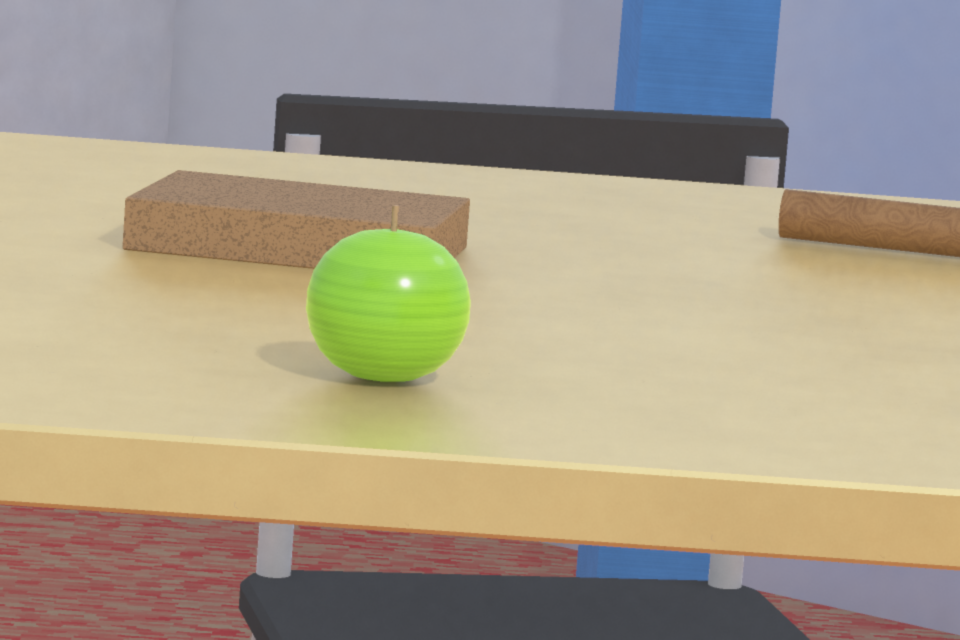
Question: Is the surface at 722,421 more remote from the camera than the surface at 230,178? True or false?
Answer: False.

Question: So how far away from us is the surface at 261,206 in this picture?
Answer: About 5.9 ft.

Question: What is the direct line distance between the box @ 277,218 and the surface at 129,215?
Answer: About 0.2 ft.

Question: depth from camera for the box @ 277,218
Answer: About 5.9 ft.

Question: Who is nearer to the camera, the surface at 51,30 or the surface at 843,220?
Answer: The surface at 843,220.

